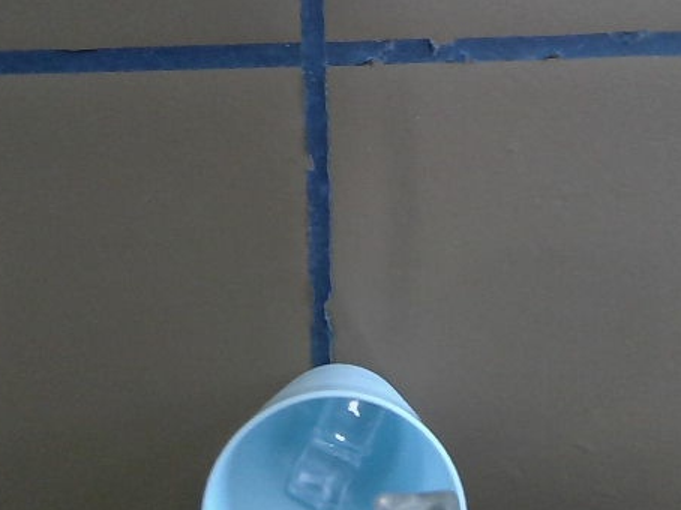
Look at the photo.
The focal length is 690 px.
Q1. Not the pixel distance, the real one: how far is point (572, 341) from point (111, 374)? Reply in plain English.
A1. From point (572, 341) to point (111, 374) it is 18.9 cm.

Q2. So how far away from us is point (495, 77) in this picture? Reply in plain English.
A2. The camera is separated from point (495, 77) by 27.7 cm.

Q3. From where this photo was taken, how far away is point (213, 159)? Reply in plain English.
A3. Point (213, 159) appears at a camera distance of 28.3 cm.

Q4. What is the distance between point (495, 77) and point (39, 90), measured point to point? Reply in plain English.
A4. Going straight from point (495, 77) to point (39, 90) covers 18.6 cm.

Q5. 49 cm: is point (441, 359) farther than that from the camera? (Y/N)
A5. N.

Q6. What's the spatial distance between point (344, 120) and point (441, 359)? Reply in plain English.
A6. Point (441, 359) lies at a distance from point (344, 120) of about 10.5 cm.

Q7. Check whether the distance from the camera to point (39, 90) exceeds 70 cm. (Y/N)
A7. N.

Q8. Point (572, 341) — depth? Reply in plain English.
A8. The distance from the camera to point (572, 341) is 28.3 cm.

